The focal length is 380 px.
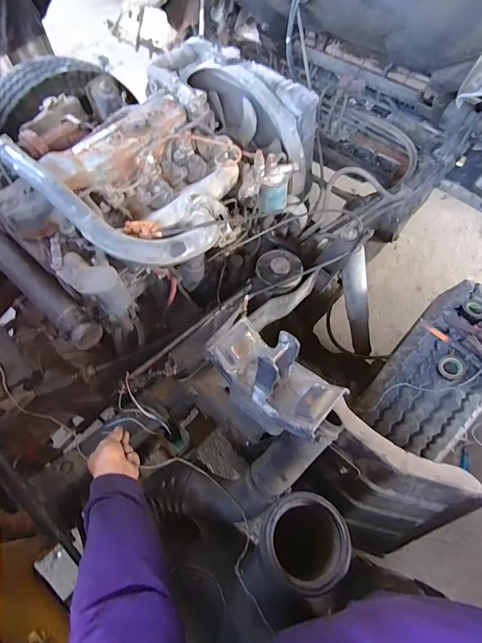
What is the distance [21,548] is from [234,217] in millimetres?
824

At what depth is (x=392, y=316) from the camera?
1.614 meters

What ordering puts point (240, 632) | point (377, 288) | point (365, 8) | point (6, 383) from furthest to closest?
point (377, 288)
point (365, 8)
point (6, 383)
point (240, 632)

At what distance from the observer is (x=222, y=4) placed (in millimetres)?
1496

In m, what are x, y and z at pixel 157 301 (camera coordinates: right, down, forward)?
(-0.239, -0.058, 1.075)

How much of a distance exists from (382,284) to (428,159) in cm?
53.9

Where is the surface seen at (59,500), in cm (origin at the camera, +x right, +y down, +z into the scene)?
(-35.6, 35.1, 73.7)

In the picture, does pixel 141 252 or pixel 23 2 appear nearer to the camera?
pixel 141 252

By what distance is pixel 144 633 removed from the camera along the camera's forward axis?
31.8 centimetres

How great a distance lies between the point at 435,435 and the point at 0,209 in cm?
99.0

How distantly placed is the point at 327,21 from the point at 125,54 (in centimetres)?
171.8

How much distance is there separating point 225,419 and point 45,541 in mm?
376

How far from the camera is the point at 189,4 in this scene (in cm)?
149.3

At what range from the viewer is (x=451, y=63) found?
3.133ft

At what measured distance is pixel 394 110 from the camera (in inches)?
53.37

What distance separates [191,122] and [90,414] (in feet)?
2.597

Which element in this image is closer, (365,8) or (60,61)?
(365,8)

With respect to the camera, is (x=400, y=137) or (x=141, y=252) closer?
(x=141, y=252)

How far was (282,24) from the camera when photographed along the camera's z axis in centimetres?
124.5

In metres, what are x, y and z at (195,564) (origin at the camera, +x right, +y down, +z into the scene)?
(-0.082, 0.440, 0.679)

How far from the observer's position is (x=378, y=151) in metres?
1.535

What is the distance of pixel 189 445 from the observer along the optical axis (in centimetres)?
96.8

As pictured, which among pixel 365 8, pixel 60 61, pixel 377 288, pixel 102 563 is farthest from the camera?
pixel 377 288
